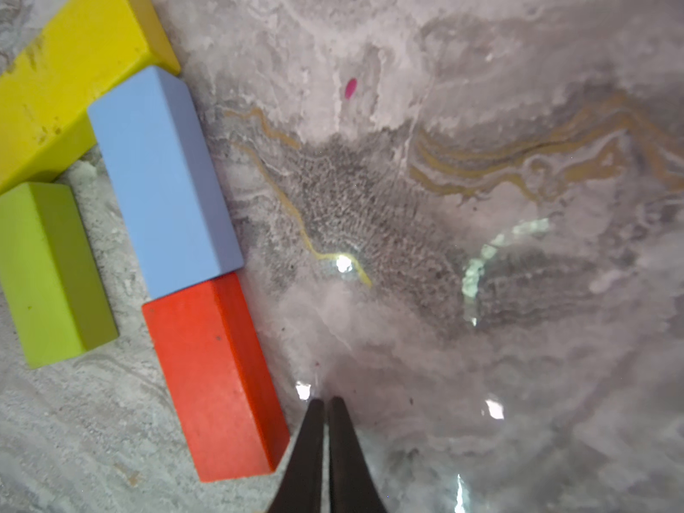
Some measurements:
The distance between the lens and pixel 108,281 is 11 centimeters.
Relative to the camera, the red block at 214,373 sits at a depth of 9 centimeters.
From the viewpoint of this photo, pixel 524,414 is 9 centimeters away.
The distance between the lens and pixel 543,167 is 8 centimeters.
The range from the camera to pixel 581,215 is 8 centimeters.
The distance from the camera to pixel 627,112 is 7 centimeters.
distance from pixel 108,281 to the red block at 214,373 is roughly 6 centimeters
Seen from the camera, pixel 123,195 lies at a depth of 9 centimeters.
